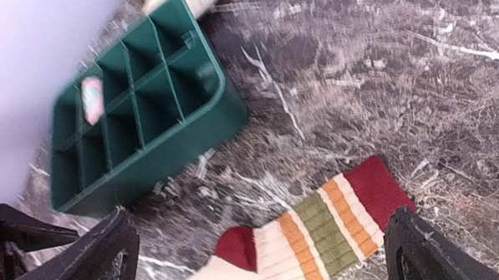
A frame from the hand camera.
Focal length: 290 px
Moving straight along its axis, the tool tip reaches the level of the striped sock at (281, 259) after 10 cm.
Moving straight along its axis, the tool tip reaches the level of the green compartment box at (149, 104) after 27 cm.
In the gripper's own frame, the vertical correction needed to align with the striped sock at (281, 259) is 16 cm down.
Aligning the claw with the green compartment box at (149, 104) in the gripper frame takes 15 cm to the left and 8 cm down.
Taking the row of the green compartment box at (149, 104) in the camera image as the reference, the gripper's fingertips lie below it.
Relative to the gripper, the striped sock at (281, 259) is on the right.
